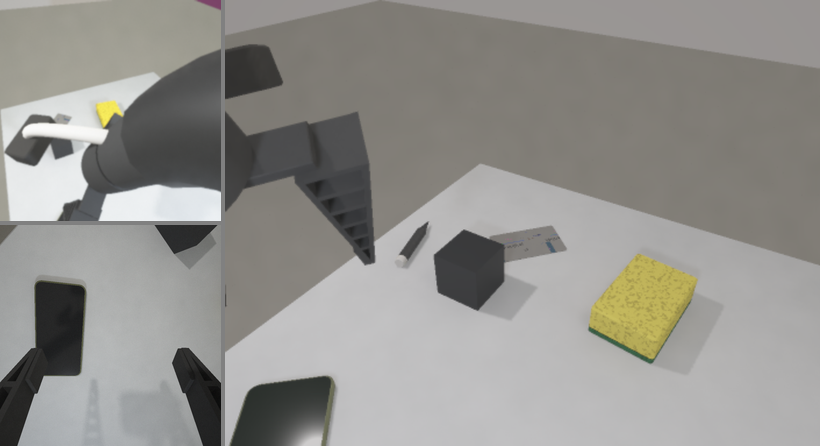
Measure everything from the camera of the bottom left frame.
### the camera and the phone at [60, 326] more than 0.49m apart?
No

### Does the spot at [138, 396] fall at a range of less than 0.5m from the camera?
Yes

### What depth does the camera see the spot at [82, 326] at, in m? Roughly is fine.
Roughly 0.25m.

### Report the point-to-point distance between the phone at [60, 326] and the spot at [57, 372]. [m] Roughly is fine.
Best guess: 0.08m.

### I need to know which is nearer the camera, the spot at [155, 386] or the spot at [57, 372].
That would be the spot at [57, 372].

### Which one is less deep in the scene, the spot at [121, 436] or the spot at [154, 271]?
Closer: the spot at [154, 271]

### Could you estimate how far the spot at [132, 403] is from the camera, in m? Roughly is fine.
Its depth is about 0.32m.

